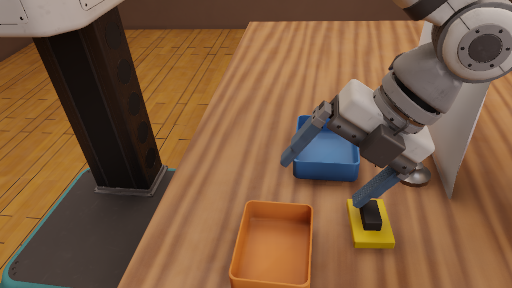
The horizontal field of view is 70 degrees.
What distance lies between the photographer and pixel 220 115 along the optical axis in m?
0.735

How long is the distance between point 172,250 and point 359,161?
11.53 inches

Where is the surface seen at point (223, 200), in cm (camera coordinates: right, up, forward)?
(-4.9, -8.4, 54.6)

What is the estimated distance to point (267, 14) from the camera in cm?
272.5

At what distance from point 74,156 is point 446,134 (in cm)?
158.0

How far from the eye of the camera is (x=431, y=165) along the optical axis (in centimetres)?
57.9

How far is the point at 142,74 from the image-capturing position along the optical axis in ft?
7.506

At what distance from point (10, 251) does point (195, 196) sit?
3.448 feet

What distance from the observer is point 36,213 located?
4.519 feet

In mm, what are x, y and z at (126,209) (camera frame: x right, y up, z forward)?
(-352, -178, 991)

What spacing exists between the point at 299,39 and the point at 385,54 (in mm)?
242

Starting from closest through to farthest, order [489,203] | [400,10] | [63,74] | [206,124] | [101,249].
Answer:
[489,203], [206,124], [63,74], [101,249], [400,10]

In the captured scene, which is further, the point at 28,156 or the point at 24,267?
the point at 28,156

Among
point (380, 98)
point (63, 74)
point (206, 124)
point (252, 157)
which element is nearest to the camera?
point (380, 98)

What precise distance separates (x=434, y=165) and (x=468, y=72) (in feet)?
0.961

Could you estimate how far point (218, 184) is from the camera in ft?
1.883

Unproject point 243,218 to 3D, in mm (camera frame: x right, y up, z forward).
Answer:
(-16, -95, 466)

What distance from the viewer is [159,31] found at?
9.508 feet

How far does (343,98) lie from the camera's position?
39.0cm

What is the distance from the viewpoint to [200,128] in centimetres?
70.3

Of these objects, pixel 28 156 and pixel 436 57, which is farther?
pixel 28 156

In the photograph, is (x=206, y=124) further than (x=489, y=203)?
Yes

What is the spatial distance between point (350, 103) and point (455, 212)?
10.14 inches
